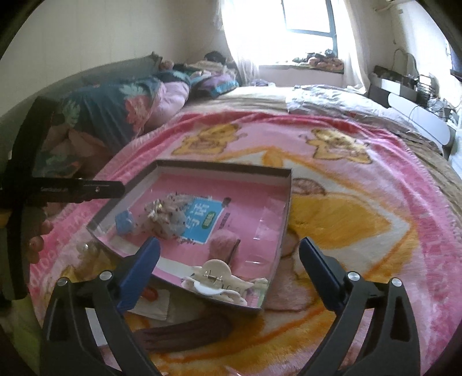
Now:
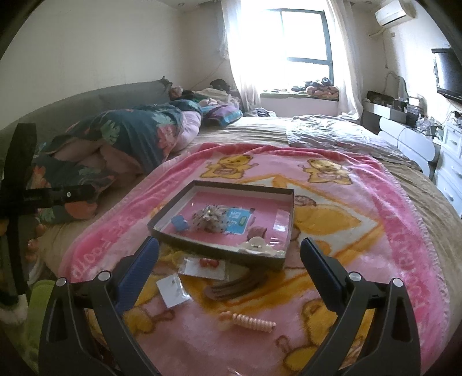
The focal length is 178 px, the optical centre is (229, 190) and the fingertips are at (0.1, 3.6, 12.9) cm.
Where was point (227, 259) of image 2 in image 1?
[171, 289]
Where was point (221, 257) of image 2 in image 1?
[163, 287]
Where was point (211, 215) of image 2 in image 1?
[160, 211]
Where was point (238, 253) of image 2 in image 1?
[183, 288]
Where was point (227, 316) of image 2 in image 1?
out of view
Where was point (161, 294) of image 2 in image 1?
[90, 326]
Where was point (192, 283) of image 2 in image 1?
[125, 318]
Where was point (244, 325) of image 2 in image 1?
out of view
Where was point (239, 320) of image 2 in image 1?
out of view
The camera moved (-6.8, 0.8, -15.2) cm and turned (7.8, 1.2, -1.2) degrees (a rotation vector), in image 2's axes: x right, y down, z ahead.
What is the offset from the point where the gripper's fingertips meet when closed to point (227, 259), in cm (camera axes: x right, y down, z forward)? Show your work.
Same point in image 1: (171, 289)
Lens distortion: too large to triangulate
Depth by eye ≈ 30.8 cm
Right of the camera ≈ -0.4 cm
Down from the camera ≈ 12.6 cm
From the fingertips = (right, down, depth) − fingertips = (-0.4, 12.6, 30.8) − (0.1, 3.6, 12.9) = (-0.5, 9.0, 17.9) cm
Is that point where the fingertips would close? no
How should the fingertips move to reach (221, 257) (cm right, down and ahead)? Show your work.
Same point in image 1: (163, 287)
Lens distortion: too large to triangulate
Depth by eye ≈ 30.9 cm
Right of the camera ≈ -1.4 cm
Down from the camera ≈ 12.4 cm
From the fingertips = (right, down, depth) − fingertips = (-1.4, 12.4, 30.9) − (0.1, 3.6, 12.9) = (-1.5, 8.8, 18.0) cm
Is that point where the fingertips would close? no
